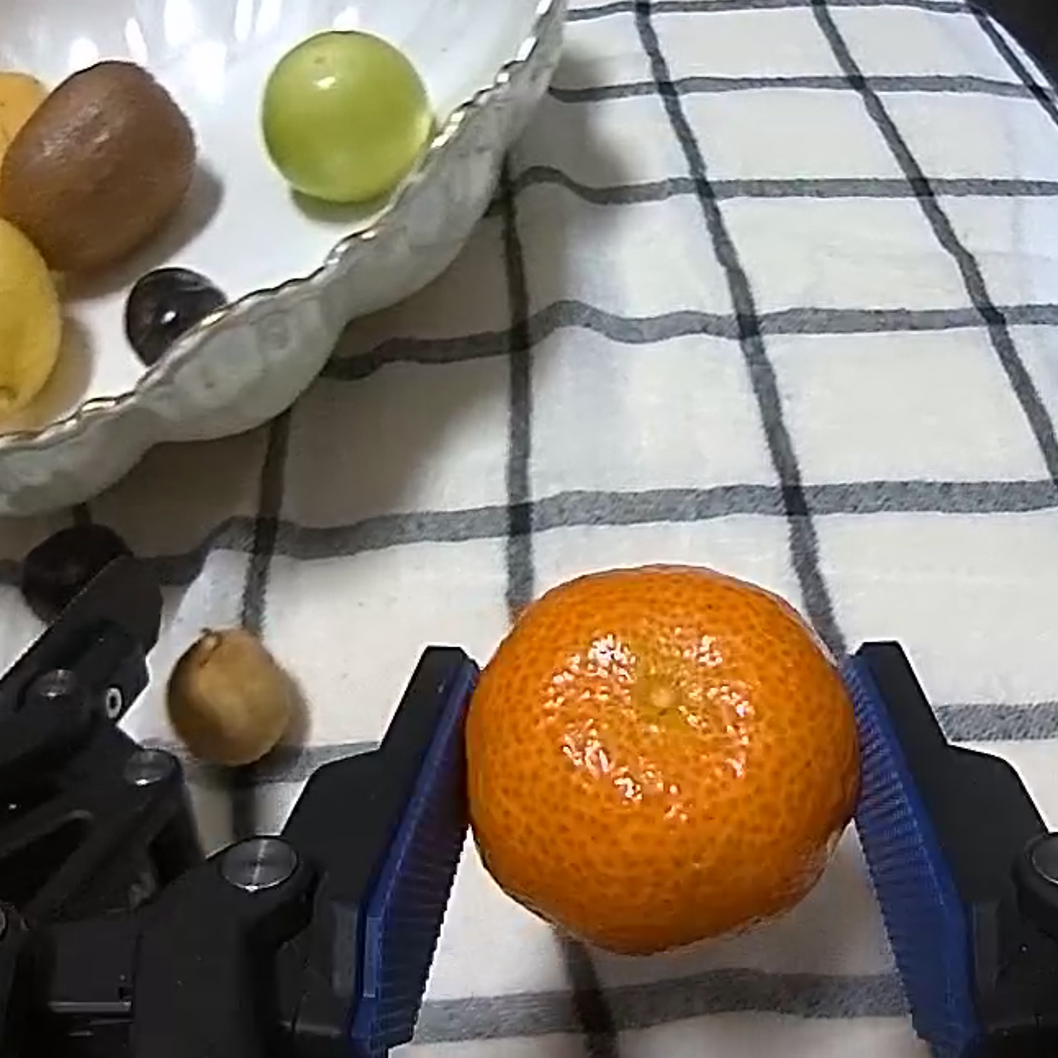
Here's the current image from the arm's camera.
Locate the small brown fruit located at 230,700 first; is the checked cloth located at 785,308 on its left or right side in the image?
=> right
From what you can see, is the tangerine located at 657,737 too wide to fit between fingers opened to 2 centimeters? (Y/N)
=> Y
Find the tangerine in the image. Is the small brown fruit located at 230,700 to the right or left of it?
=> left
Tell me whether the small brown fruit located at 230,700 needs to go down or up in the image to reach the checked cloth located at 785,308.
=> up
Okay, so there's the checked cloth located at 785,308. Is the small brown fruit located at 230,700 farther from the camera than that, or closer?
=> closer
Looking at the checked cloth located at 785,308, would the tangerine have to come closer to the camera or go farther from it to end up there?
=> farther
